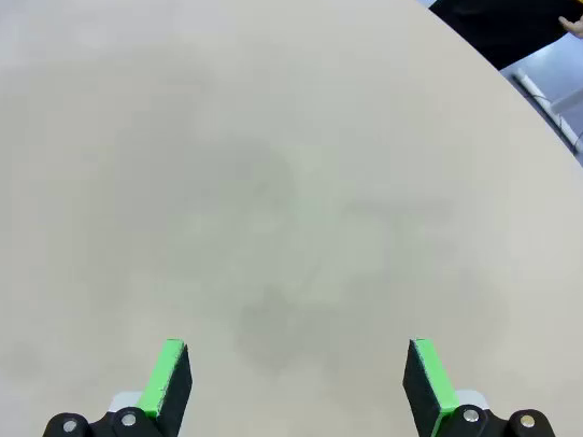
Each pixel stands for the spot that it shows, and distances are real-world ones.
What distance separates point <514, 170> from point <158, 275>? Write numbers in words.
Three hundred twelve millimetres.
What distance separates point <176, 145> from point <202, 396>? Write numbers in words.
One hundred seventy-three millimetres.
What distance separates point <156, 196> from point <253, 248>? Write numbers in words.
Seventy-five millimetres.
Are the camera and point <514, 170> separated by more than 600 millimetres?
No.
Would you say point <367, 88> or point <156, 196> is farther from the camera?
Point <367, 88>.
